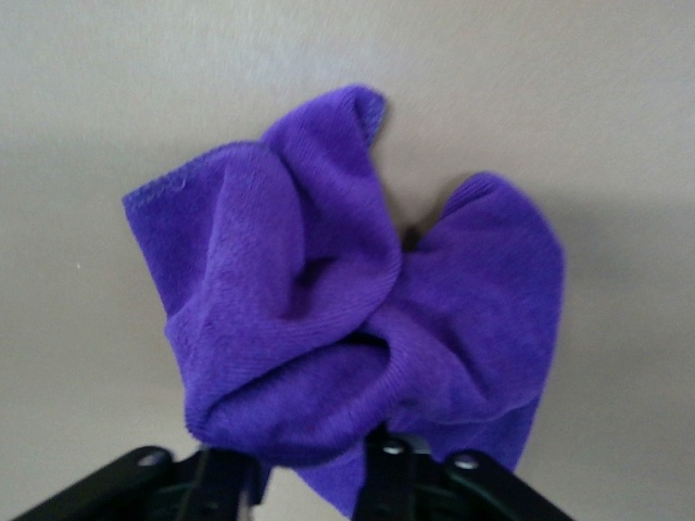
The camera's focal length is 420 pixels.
Please determine whether the cloth at (348, 305) is closer to the camera than pixel (81, 243). Answer yes or no.

Yes.

distance camera pixel (20, 114)

0.177 meters.

How far back is pixel (441, 30) relative to pixel (384, 459), as seen by the camera?

0.037 meters.

Tell me the distance from the viewpoint to pixel (644, 415).

0.183 meters.

From where this photo was taken, how far away is pixel (73, 292)?

0.200 meters.

Please estimate how far pixel (174, 93) lies from pixel (20, 114).

0.071 meters.

Depth to pixel (174, 93), please.

0.166 meters.

